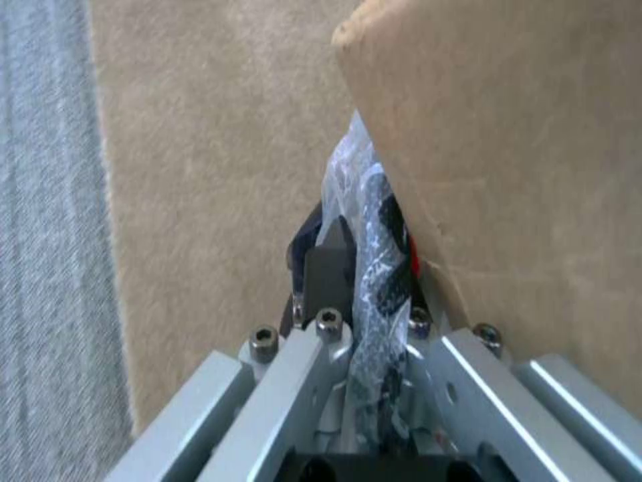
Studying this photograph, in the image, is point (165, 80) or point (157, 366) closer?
point (157, 366)

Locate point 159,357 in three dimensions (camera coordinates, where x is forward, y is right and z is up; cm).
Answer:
(39.8, -19.8, -10.6)

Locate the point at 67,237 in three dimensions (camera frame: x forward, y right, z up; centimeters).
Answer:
(41.4, -32.4, 0.4)

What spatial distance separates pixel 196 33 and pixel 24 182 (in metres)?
0.294

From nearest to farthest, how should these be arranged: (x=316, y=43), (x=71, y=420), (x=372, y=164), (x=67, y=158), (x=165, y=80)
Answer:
(x=372, y=164) → (x=71, y=420) → (x=67, y=158) → (x=165, y=80) → (x=316, y=43)

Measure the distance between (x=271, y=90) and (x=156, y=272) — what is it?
281 millimetres

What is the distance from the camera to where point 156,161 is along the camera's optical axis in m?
0.464

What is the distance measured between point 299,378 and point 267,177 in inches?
17.09

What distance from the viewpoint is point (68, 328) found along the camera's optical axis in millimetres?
388

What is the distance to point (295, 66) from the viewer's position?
1.851ft

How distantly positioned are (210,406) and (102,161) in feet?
1.569

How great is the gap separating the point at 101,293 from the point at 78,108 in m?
0.210

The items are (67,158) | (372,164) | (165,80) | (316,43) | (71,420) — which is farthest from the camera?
(316,43)

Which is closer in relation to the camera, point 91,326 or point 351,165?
point 351,165

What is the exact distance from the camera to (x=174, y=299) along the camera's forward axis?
420 millimetres

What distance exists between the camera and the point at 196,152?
481mm

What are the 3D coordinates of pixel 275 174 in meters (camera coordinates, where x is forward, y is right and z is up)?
(0.500, -0.069, 0.078)

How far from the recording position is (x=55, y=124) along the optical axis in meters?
0.447

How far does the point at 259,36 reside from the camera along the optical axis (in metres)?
0.564

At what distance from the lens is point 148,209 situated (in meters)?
0.443

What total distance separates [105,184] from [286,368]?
464 mm

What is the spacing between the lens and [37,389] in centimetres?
36.6

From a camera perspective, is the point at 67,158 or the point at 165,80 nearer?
the point at 67,158
